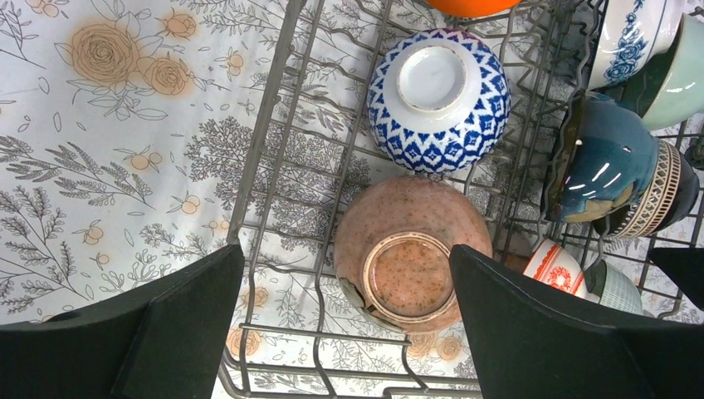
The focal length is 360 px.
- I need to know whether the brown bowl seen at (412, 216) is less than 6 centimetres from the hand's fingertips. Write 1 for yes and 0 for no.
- 0
